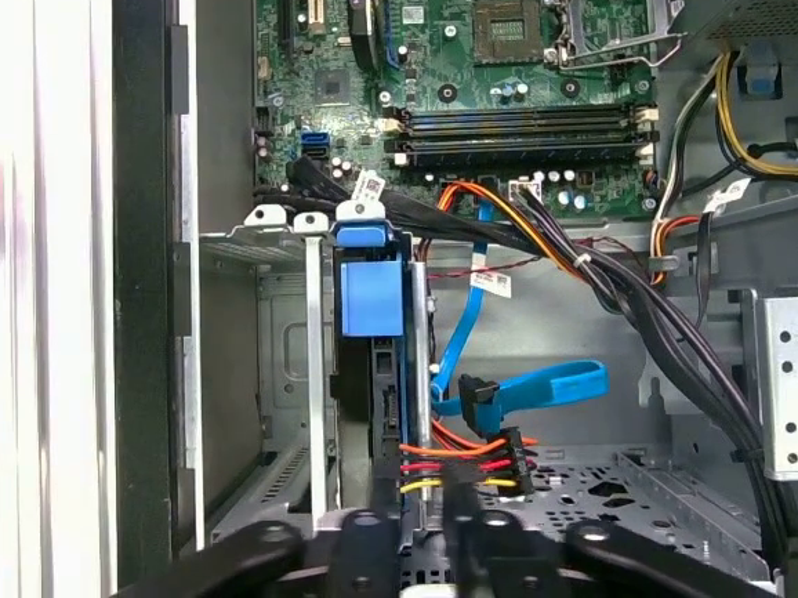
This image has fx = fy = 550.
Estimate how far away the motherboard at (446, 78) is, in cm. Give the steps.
Physical span ~ 24.2 cm
Endpoints: (257, 78), (652, 78)
Apparent span = 652 - 257 = 395 px
Distance = focal length * physical span / apparent span = 550 * 24.2 / 395 = 33.7 cm
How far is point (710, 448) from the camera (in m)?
0.286
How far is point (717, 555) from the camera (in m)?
0.214
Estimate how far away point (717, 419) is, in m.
0.215
